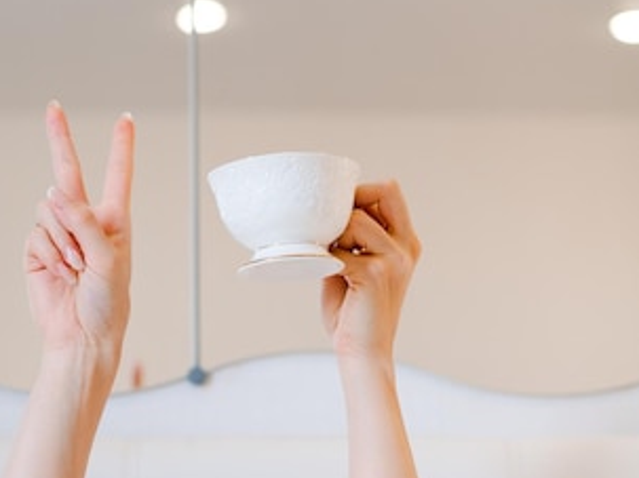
Operator: Could a parallel gripper set to 0.048m close around the white teacup seen at (x=287, y=209)?
Robot: no
